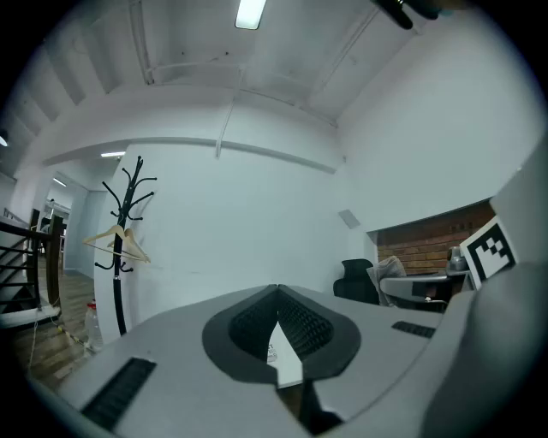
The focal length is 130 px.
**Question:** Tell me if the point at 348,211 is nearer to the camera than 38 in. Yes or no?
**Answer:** No.

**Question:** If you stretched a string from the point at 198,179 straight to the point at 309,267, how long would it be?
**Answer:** 48.7 in.

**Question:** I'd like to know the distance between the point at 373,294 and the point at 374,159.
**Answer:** 52.3 in.

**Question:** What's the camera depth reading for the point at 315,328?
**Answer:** 2.4 in.

